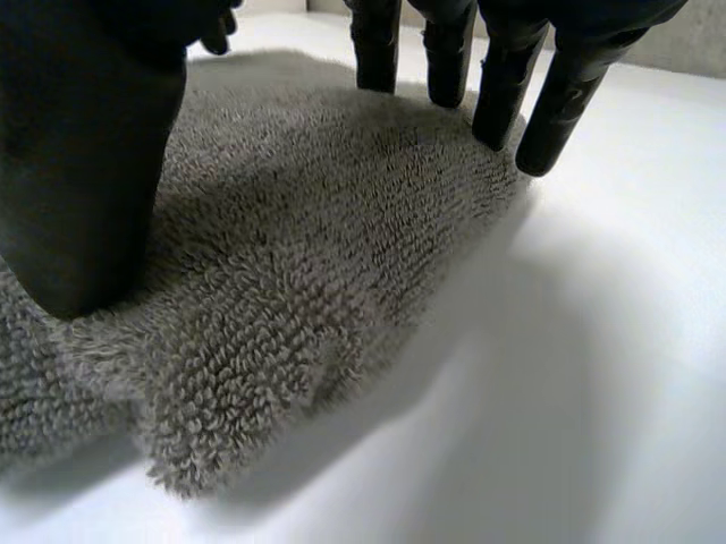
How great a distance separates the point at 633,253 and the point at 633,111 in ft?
0.84

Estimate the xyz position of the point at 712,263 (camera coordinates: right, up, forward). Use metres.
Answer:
(0.153, 0.002, 0.191)

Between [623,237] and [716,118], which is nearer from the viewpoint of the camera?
[623,237]

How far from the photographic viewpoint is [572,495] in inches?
4.22

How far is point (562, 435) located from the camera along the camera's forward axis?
122mm

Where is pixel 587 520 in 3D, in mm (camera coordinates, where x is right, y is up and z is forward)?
(53, -59, 103)

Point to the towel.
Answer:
(328,237)

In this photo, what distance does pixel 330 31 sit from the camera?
707mm

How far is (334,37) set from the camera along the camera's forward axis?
0.66 m

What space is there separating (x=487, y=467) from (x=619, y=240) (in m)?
0.14

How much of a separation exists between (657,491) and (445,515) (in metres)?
0.05

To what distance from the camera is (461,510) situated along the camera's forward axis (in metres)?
0.10

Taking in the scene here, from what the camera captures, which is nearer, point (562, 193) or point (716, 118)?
point (562, 193)

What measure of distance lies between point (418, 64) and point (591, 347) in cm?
44.1

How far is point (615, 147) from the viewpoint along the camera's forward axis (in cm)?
30.9

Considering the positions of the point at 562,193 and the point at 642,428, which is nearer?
the point at 642,428

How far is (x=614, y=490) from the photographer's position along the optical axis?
109 millimetres

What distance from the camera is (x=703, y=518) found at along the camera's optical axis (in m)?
0.11
